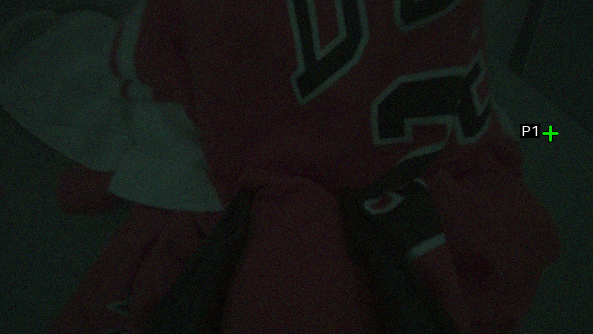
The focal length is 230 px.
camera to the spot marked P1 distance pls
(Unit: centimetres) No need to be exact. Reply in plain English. The distance between the lens and the spot marked P1 is 19 cm.
